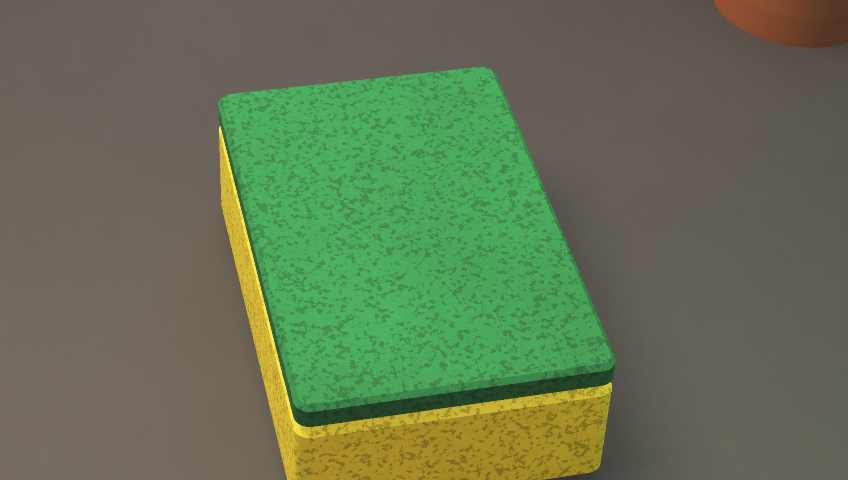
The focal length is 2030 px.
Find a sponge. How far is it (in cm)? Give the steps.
Position in the image: (410, 283)
Opposite edges: (245, 302), (576, 266)
Apparent span = √((576 − 245)² + (302 − 266)²) = 333 px
Real span ≈ 7.0 cm
Depth = focal length × real span ÷ apparent span = 2030 × 7.0 ÷ 333 = 42.7 cm
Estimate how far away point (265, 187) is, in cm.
41.4
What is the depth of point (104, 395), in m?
0.413
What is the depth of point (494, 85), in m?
0.443
